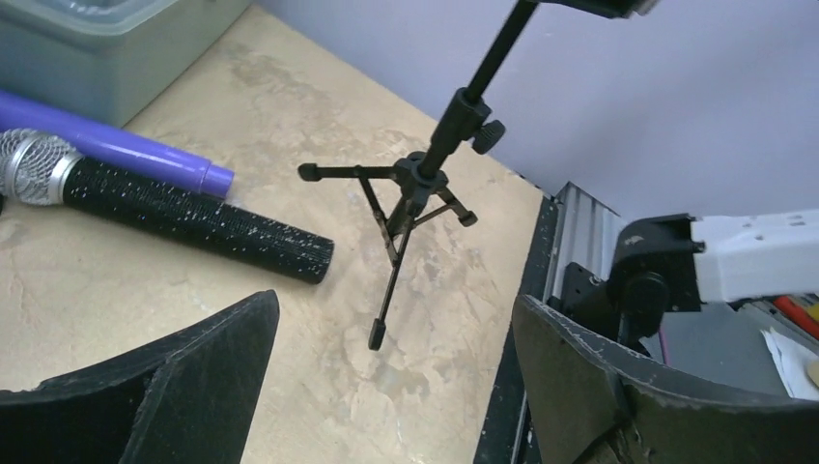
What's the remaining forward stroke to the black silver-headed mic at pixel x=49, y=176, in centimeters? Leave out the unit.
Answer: 13
